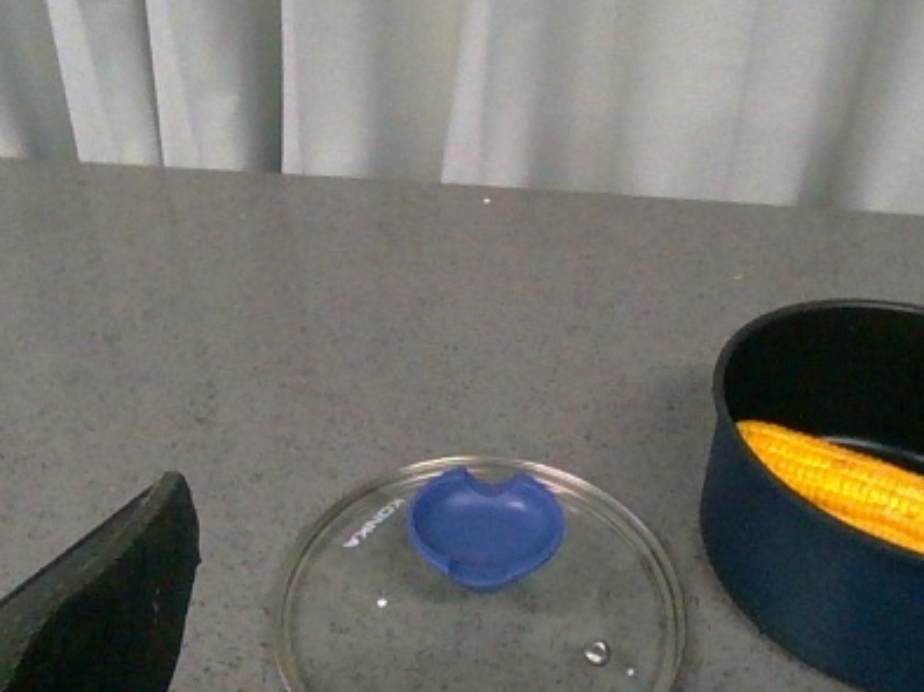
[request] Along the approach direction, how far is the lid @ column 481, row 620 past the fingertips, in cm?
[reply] Roughly 19.3 centimetres.
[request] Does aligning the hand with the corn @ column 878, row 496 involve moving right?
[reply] Yes.
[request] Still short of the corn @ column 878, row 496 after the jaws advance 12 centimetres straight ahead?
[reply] Yes.
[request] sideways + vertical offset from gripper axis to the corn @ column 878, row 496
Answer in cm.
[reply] Right 14.8 centimetres, down 17.3 centimetres.
